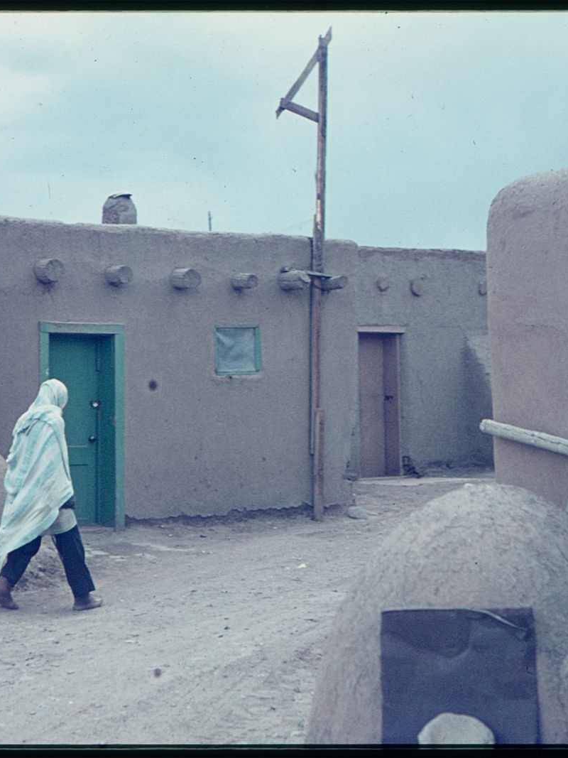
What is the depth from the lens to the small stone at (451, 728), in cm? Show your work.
Edges: (417, 735), (494, 735)
True size parallel to the image plane ≈ 27.9 cm
Apparent size = 494 - 417 = 77 px
Focal length ≈ 1020 px
Distance = focal length * true size / apparent size = 1020 * 27.9 / 77 = 369.6 cm
